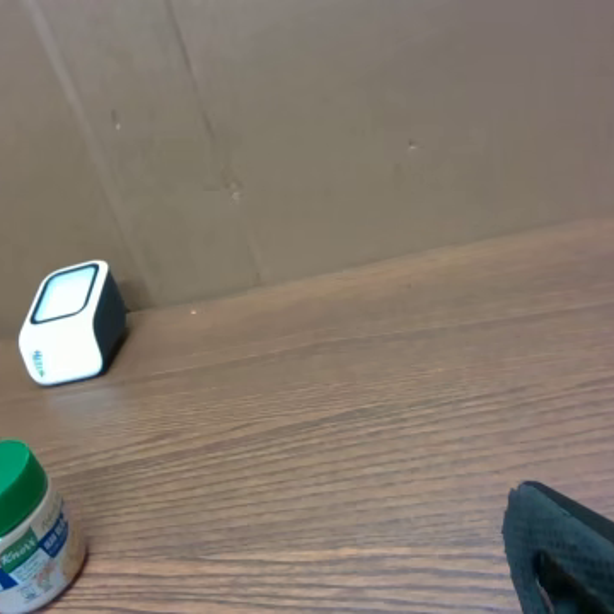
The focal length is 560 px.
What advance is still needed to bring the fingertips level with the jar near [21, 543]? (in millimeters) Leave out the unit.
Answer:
151
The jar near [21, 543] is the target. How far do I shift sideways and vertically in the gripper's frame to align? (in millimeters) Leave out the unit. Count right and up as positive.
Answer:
(-124, -177)
